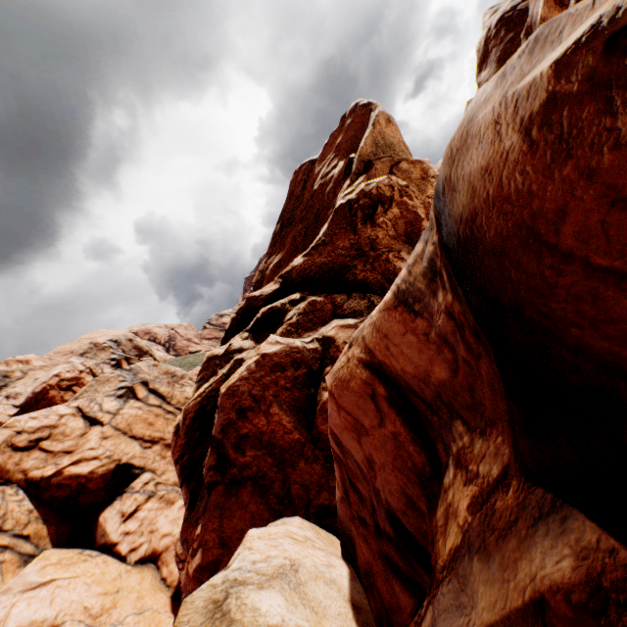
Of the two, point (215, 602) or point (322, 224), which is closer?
point (215, 602)

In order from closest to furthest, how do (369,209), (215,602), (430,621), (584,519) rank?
1. (584,519)
2. (430,621)
3. (215,602)
4. (369,209)

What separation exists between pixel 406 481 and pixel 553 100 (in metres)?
5.19

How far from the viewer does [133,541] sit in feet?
63.1

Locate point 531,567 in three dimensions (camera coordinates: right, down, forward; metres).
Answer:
(1.81, 2.12, 2.61)

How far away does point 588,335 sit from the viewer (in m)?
2.42

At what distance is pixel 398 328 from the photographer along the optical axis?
5.66m

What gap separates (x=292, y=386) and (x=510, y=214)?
8.45m

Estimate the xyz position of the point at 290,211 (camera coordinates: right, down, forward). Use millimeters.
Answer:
(-1681, -7475, 22891)

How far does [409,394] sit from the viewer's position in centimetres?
532

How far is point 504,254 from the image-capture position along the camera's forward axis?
3.13 metres

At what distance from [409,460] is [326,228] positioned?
11.8 meters

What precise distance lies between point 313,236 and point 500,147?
16.9 meters

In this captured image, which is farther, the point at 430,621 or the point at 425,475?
the point at 425,475

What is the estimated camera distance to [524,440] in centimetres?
312

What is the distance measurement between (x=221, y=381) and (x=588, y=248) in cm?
1193

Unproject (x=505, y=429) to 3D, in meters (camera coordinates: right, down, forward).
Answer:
(2.10, 1.27, 3.44)

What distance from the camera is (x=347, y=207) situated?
14492 mm

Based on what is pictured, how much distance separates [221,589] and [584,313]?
6.23 metres

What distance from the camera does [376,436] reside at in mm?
5758

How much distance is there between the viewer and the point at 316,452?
982 cm

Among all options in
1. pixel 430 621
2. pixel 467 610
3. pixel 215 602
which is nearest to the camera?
pixel 467 610

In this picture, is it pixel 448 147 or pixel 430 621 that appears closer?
pixel 430 621
